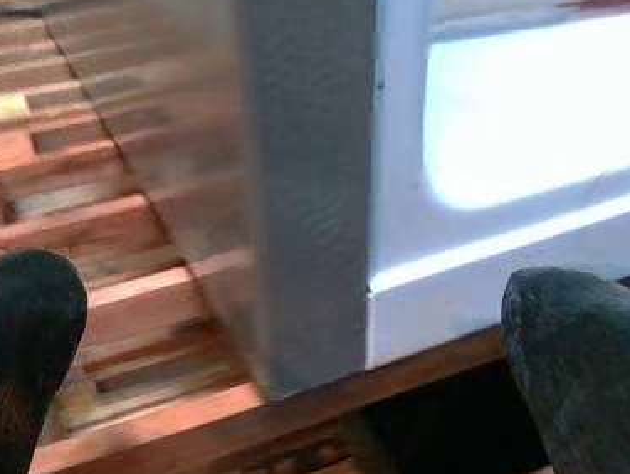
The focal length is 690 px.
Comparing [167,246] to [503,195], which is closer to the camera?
[503,195]

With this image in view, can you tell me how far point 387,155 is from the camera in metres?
0.139

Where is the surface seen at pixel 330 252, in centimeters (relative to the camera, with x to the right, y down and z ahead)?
(0.3, 0.3, 14.5)

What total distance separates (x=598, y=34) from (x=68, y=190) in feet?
0.703

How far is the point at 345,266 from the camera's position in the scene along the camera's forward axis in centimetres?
14.9

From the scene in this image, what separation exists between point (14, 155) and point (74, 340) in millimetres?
203

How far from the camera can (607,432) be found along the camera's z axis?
0.262ft

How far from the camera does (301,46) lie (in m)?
0.118

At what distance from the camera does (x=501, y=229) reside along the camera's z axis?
16.9 centimetres

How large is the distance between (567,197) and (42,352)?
0.134m

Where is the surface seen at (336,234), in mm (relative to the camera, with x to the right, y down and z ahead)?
(4, 0, 143)

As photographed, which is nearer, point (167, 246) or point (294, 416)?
point (294, 416)

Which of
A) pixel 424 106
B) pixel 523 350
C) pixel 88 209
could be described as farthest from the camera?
pixel 88 209

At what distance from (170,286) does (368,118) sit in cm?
8.7

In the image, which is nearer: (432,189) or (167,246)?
(432,189)

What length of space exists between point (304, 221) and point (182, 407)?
0.188 ft

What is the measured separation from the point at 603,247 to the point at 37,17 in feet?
1.291

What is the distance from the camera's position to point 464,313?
0.572ft

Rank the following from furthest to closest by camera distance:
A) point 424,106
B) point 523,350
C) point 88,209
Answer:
point 88,209, point 424,106, point 523,350

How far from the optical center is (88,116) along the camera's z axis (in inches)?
11.88

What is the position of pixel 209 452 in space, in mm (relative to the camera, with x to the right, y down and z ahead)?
(-26, 52, 163)

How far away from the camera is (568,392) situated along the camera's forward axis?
8.8 centimetres

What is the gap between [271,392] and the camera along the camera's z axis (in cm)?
16.2
